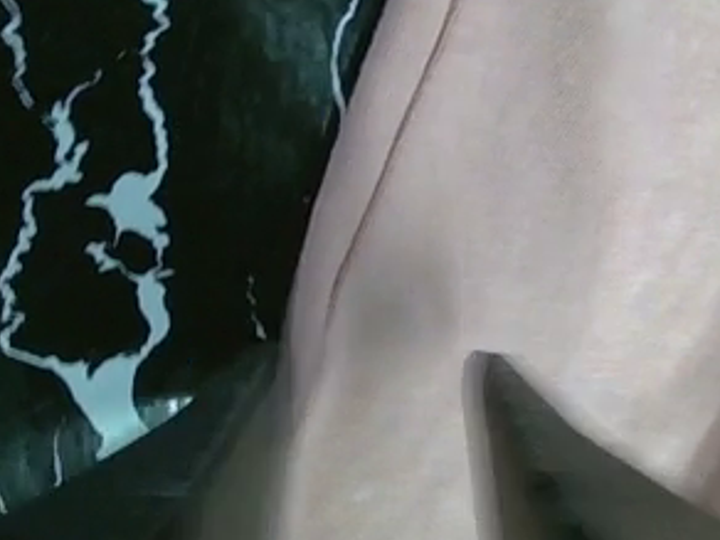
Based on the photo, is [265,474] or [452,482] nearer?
[265,474]

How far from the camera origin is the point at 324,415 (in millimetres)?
161

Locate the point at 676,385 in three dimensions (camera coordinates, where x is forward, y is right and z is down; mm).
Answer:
(188, 62, 23)

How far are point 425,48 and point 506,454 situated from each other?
0.208 feet

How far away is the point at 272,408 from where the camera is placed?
14.0cm

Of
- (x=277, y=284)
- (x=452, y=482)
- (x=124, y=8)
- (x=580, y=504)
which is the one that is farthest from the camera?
(x=452, y=482)

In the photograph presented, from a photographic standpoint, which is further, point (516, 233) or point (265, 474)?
point (516, 233)

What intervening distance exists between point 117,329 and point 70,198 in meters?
0.02

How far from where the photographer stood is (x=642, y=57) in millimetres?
157

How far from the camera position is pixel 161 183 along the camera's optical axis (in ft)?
0.45

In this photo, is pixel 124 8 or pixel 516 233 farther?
pixel 516 233

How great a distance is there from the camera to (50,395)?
0.470 ft

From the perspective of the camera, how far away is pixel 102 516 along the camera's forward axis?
8.1 centimetres

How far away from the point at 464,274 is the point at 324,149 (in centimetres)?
3.4

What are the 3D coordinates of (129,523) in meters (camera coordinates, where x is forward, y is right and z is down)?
(0.080, -0.019, 0.021)

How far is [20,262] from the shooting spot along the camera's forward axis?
13.4 centimetres

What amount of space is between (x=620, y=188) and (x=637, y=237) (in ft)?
0.04

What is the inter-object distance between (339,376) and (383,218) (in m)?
0.03

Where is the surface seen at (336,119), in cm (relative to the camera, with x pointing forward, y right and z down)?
(14.3, -0.3, -2.2)

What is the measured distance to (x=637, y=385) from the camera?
0.18 m

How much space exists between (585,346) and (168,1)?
9.6 centimetres

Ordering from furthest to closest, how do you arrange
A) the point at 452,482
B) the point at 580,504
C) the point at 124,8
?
1. the point at 452,482
2. the point at 124,8
3. the point at 580,504

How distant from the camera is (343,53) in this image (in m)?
0.14
